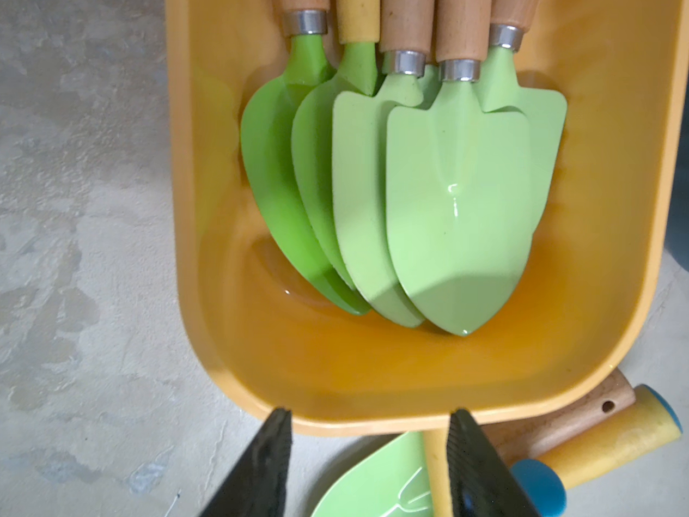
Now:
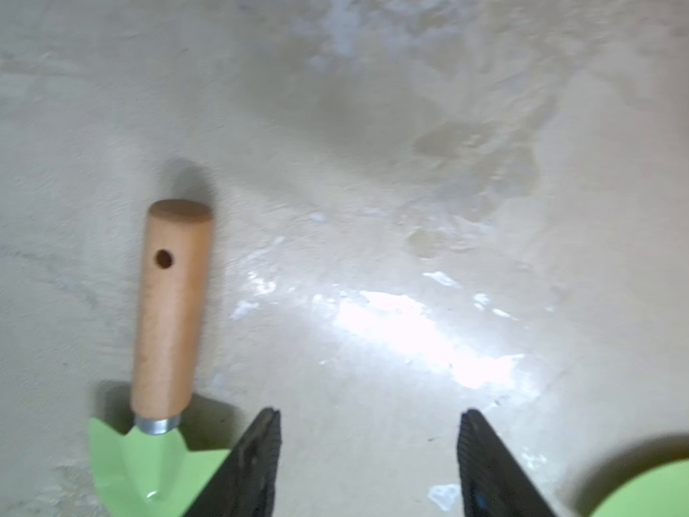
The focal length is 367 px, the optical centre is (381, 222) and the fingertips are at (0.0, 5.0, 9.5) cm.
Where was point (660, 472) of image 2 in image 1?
[348, 474]
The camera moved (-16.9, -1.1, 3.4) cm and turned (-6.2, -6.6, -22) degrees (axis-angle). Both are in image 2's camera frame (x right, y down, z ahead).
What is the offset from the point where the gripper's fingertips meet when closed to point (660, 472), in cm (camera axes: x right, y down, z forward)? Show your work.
Same point in image 1: (348, 474)
Lens distortion: small
With the camera's turn undone = (348, 474) rotated by (6.2, 6.6, 22) degrees = (312, 397)
Disparity in x = 312 - 660 = -348 px
Pixels from centre = 312 - 381 = -69 px
Depth = (focal length * move right - pixels from centre * move ahead) / disparity = (367 * (-16.9) - (-69) * 3.4) / (-348) = (-6202.3 - (-234.6)) / (-348) = -5967.7 / (-348) = 17.1 cm
Right of the camera ≈ 13.1 cm
Down from the camera ≈ 10.9 cm
From the fingertips = (right, down, depth) - fingertips = (13.1, 10.9, 17.1) - (0.0, 5.0, 9.5) = (13.1, 5.9, 7.6) cm
Between the fingers? no
